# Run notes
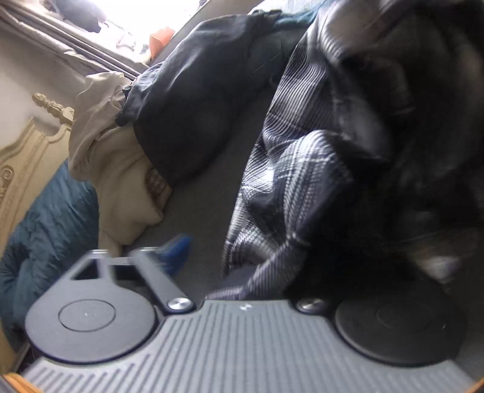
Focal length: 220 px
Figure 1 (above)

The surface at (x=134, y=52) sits 1447 mm from the camera.
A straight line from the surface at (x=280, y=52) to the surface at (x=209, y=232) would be 274 mm long.
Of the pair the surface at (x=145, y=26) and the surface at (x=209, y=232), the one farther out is the surface at (x=145, y=26).
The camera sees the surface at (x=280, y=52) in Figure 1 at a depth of 285 mm.
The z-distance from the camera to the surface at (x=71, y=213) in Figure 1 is 607 mm.
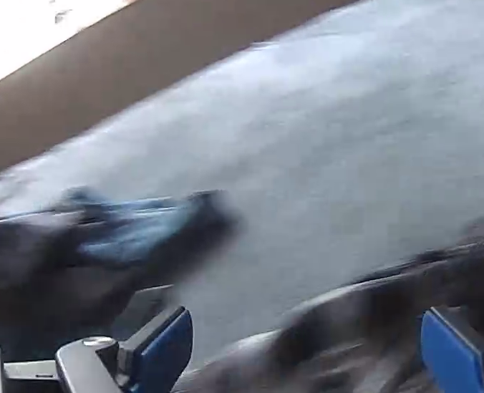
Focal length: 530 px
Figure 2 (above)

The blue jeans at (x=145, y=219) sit 547 mm from the camera.
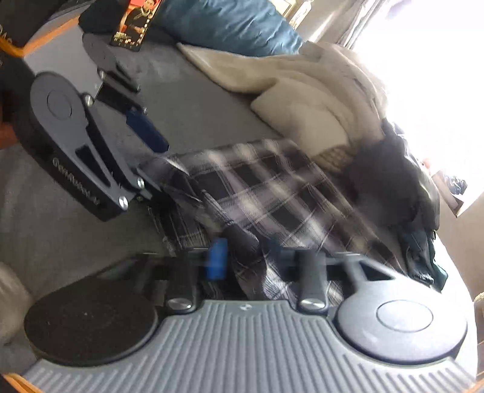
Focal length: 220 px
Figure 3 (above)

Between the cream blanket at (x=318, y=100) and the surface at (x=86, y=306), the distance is 433 mm.
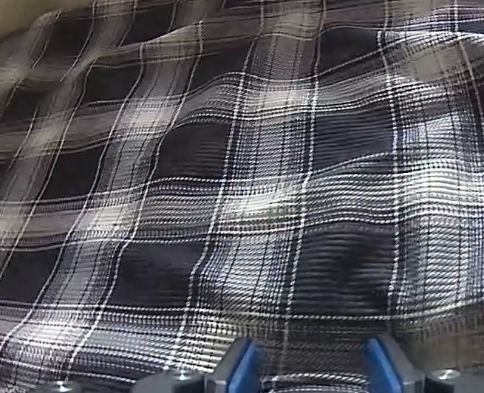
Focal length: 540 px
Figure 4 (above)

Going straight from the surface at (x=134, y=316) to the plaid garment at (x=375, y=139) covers 103 mm.
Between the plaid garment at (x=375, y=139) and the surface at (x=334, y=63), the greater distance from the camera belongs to the surface at (x=334, y=63).
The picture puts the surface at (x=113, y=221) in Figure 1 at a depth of 413 mm.
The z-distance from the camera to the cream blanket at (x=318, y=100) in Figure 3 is 387 mm.
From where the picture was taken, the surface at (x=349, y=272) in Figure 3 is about 67 mm away.
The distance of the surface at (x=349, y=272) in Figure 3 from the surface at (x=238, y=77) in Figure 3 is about 468 mm.
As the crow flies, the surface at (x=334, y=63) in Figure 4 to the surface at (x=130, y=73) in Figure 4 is 107 mm.
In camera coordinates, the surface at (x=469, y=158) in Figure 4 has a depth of 171 mm.
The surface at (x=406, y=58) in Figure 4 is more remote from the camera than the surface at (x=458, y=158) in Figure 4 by 34 mm.
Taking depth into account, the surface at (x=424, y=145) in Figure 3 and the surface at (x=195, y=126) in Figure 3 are 1963 mm apart.
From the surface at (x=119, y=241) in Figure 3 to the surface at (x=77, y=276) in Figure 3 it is 42 mm.
